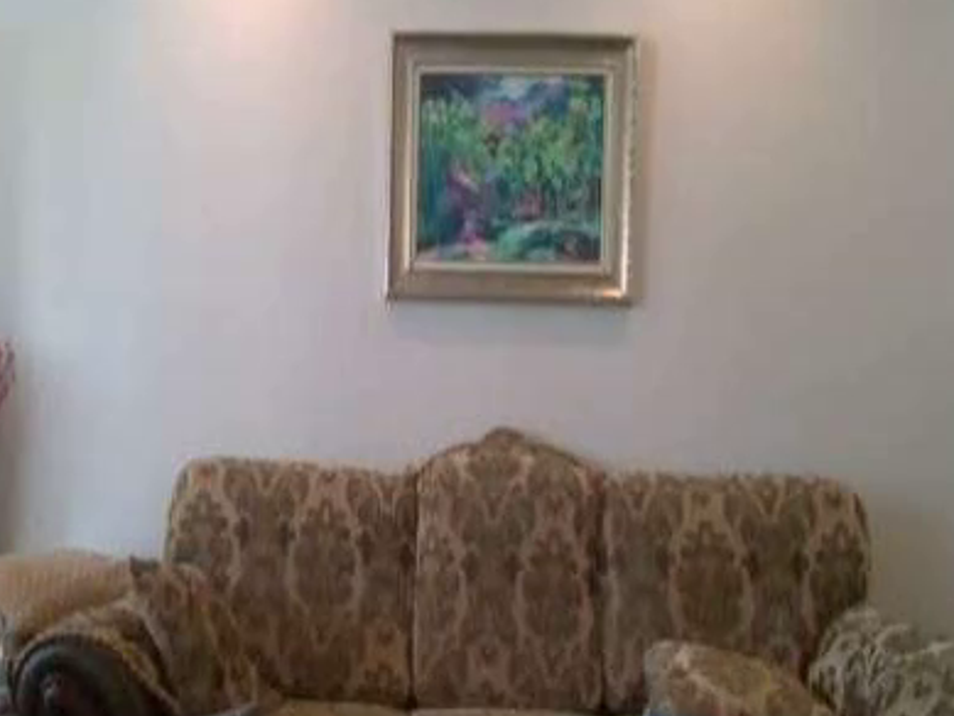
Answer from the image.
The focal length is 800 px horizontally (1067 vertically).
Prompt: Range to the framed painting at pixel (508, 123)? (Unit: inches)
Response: Roughly 102.0 inches.

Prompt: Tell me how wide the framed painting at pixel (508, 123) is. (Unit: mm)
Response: 769 millimeters or so.

